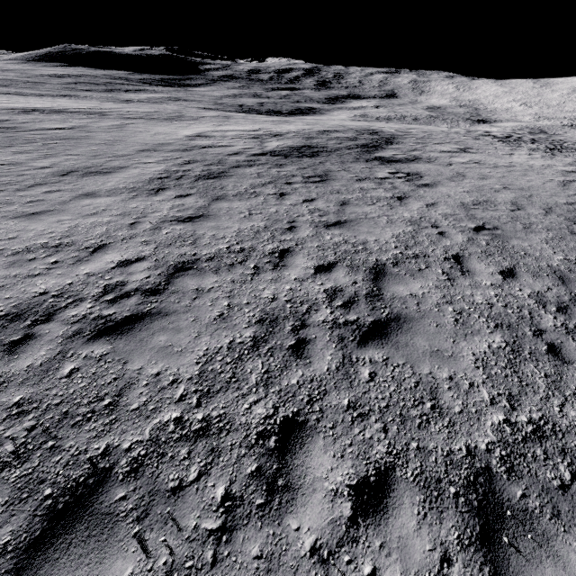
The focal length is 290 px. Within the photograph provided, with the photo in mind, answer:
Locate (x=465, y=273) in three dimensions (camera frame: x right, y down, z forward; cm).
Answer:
(392, -33, 634)

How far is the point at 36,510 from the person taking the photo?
2.73 meters

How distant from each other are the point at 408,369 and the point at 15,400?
5.17 metres

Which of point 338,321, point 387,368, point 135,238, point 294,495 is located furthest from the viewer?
point 135,238

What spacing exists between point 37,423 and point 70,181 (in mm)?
9765

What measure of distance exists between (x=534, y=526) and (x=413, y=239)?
5968mm

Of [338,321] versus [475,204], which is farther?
[475,204]

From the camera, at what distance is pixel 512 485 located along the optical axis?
3105mm

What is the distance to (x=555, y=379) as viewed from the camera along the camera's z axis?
166 inches

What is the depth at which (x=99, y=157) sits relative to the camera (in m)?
12.8

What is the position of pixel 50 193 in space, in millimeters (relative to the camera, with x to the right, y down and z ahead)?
(-7469, -2990, 9070)

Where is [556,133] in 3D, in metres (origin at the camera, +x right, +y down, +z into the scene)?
(67.69, -38.89, 72.56)

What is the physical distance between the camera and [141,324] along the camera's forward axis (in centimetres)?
463

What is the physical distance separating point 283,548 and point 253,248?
17.5ft

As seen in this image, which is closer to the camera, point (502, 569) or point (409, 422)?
point (502, 569)

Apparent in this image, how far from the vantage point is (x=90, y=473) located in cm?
299

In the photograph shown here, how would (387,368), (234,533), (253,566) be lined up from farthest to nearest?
(387,368) > (234,533) > (253,566)

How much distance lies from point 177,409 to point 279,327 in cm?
189

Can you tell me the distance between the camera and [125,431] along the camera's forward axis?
333 centimetres

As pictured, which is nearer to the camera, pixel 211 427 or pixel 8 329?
pixel 211 427

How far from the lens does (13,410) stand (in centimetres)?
346

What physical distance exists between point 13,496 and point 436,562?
404 cm

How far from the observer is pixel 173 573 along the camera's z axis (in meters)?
2.46
